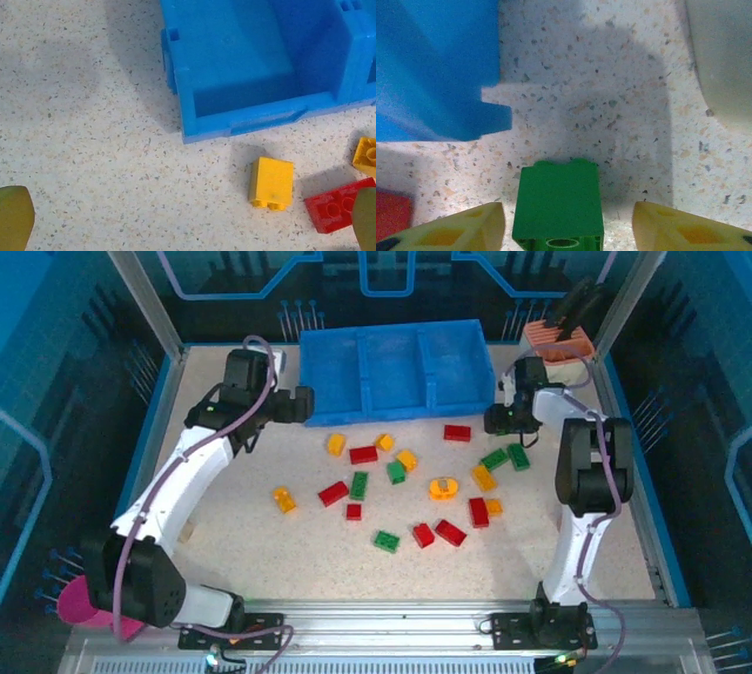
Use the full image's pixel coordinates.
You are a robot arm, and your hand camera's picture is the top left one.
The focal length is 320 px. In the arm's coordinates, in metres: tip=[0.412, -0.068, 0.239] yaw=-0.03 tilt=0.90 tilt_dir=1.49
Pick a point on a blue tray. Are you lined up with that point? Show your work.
Blue tray: pixel (253, 118)
Going straight down, the gripper lands at: (177, 223)
Gap right in the picture ≈ 0.064 m
Gap up in the picture ≈ 0.084 m
Picture right, in the arm's axes = (cos(yaw), sin(yaw)) = (cos(-0.03), sin(-0.03)) = (1.000, -0.030)
Picture up, in the arm's axes = (-sin(yaw), cos(yaw)) = (0.030, 1.000)
Move = gap right * picture right + gap up * picture up = 0.064 * (1.000, -0.030) + 0.084 * (0.030, 1.000) = (0.067, 0.082) m
Target = tip + move = (0.412, -0.068) + (0.067, 0.082) = (0.479, 0.014) m
Distance to move = sqrt(0.067^2 + 0.082^2) = 0.106 m
Lined up (within 0.02 m)? 0.106 >= 0.02, so no
